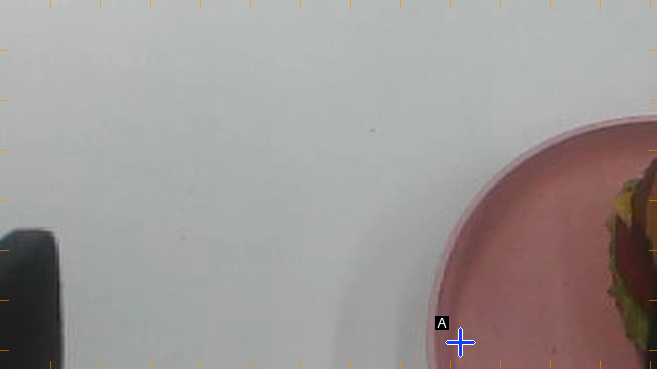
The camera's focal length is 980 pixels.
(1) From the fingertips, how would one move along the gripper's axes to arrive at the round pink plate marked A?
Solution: 0.040 metres right / 0.163 metres down / 0.205 metres forward
